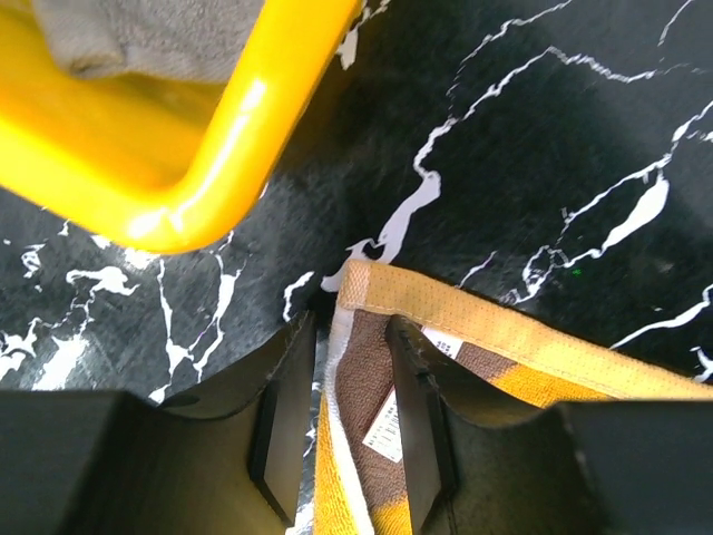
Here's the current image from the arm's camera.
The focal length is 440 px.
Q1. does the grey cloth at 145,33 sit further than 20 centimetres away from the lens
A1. no

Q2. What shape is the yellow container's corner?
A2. Smoothly rounded

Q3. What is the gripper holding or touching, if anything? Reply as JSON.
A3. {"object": "striped cloth", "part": "corner"}

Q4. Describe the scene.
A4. A dark surface with white marble-like veins fills the background. A glossy yellow container with grey fabric inside is at the top left. At the bottom, two dark gripper fingers are at the corner of a striped cloth with a white label.

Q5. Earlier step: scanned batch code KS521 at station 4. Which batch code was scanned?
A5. KS521

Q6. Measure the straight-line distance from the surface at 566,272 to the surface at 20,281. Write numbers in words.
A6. nineteen centimetres

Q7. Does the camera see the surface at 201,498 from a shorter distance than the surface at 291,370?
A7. yes

